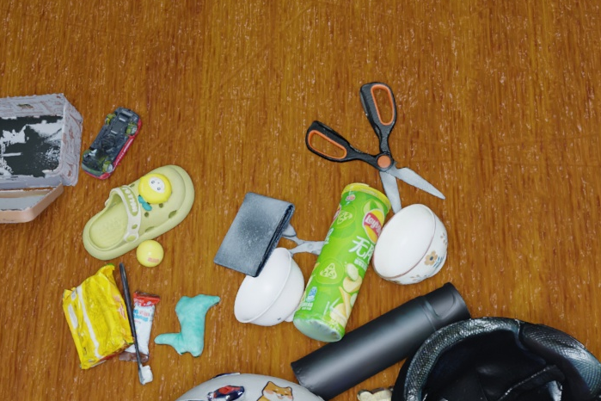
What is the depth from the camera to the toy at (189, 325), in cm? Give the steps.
Opposite edges: (198, 294), (178, 353)
True span parallel to the image plane ≈ 9.0 cm
Span in pixels = √((198 − 178)² + (353 − 294)²) = 62 px
Focal length ≈ 790 px
Depth = focal length × true span ÷ span in pixels = 790 × 9.0 ÷ 62 = 114.7 cm
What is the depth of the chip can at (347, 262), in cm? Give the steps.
Opposite edges: (373, 188), (313, 339)
True span parallel to the image plane ≈ 22.2 cm
Span in pixels = √((373 − 313)² + (339 − 188)²) = 162 px
Depth = focal length × true span ÷ span in pixels = 790 × 22.2 ÷ 162 = 108.3 cm
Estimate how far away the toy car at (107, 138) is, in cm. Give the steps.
Opposite edges: (131, 110), (90, 175)
True span parallel to the image plane ≈ 11.9 cm
Span in pixels = √((131 − 90)² + (175 − 110)²) = 77 px
Depth = focal length × true span ÷ span in pixels = 790 × 11.9 ÷ 77 = 122.1 cm
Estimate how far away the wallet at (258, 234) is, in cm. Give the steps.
Opposite edges: (273, 198), (236, 271)
True span parallel to the image plane ≈ 11.9 cm
Span in pixels = √((273 − 236)² + (271 − 198)²) = 82 px
Depth = focal length × true span ÷ span in pixels = 790 × 11.9 ÷ 82 = 114.6 cm
